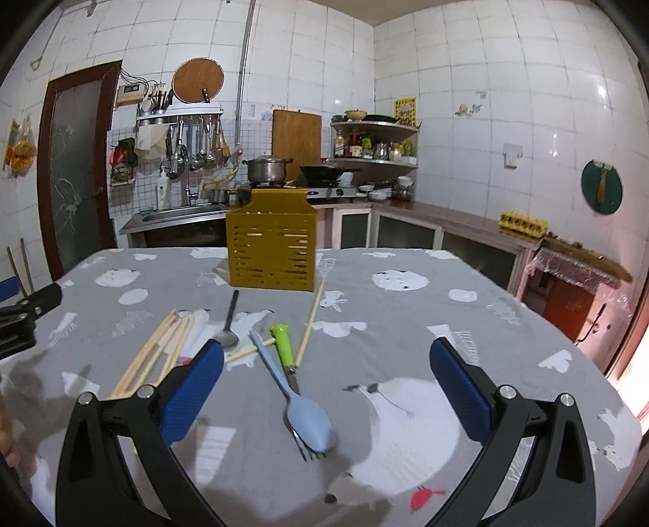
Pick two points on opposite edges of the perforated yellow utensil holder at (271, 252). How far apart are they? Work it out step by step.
Actual size: about 15.1 cm
Edge pixels: (226, 240), (316, 240)
Size in pixels = 316 - 226 = 90 px
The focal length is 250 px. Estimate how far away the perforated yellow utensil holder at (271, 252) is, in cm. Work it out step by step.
Distance from the camera = focal length * actual size / size in pixels = 250 * 15.1 / 90 = 41.9 cm
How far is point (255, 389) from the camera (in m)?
0.22
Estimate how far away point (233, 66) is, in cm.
128.1
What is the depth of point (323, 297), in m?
0.40
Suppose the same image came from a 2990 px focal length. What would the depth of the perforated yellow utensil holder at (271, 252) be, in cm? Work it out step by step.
Distance from the camera = focal length * actual size / size in pixels = 2990 * 15.1 / 90 = 501.7 cm
